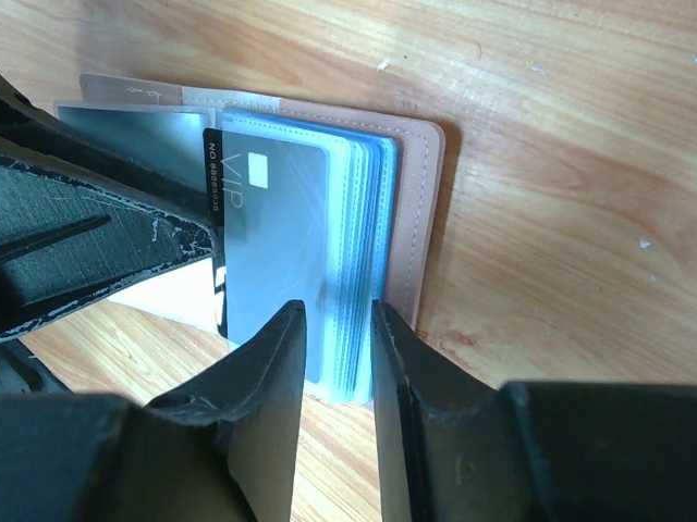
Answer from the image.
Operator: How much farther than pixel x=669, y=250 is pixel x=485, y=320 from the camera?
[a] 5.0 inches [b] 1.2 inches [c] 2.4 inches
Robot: b
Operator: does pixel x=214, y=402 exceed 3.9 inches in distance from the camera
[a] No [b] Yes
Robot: a
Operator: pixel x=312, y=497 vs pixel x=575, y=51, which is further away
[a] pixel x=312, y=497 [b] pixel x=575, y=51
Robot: a
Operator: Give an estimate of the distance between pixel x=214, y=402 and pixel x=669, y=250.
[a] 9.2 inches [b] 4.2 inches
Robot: b
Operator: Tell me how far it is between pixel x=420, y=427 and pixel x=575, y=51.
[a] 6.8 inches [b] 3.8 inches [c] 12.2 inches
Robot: b
